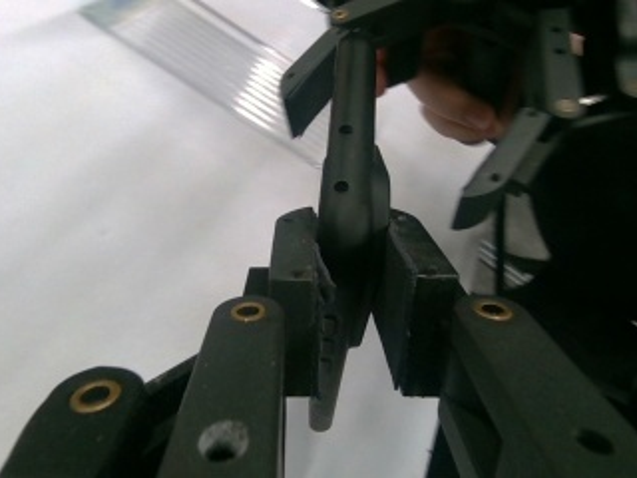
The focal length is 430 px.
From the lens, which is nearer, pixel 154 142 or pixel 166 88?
pixel 154 142

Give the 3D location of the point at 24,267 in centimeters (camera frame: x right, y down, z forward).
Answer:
(-16.5, 1.6, 23.4)

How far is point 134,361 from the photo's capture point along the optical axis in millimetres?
233

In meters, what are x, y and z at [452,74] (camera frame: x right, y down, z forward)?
(0.065, -0.080, 0.214)

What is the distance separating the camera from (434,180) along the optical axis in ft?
1.408

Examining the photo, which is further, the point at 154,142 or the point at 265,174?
the point at 265,174

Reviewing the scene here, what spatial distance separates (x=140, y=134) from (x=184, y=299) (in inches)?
5.34

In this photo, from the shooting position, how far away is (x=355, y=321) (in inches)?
4.29

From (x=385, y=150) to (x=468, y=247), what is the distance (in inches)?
4.74

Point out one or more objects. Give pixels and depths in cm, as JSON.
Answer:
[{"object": "case", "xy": [353, 200], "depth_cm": 9.7}]

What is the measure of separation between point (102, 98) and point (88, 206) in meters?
0.099

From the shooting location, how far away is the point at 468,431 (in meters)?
0.068

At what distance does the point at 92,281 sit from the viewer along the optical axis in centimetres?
24.5

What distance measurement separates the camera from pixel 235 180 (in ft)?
1.075

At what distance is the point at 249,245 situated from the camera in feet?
0.991

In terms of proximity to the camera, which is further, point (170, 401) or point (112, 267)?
point (112, 267)

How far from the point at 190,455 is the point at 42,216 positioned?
260 millimetres

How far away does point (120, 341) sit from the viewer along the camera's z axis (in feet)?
0.770
